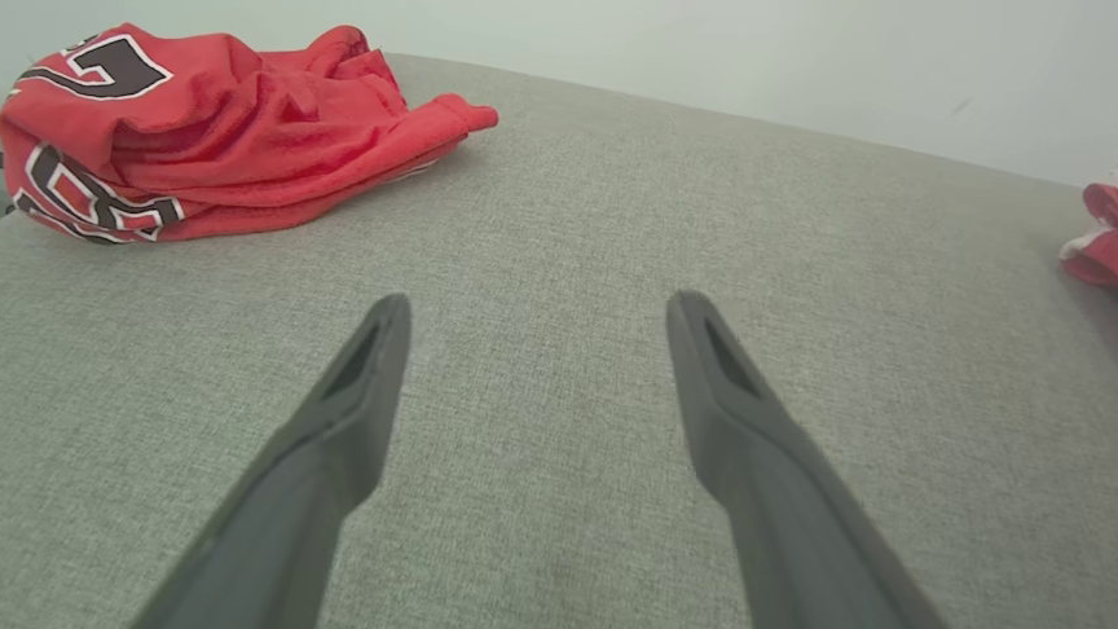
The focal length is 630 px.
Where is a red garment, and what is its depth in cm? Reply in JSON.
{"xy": [176, 137], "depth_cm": 24.9}
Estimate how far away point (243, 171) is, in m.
0.26
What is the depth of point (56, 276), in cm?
25.3
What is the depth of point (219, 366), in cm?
22.0
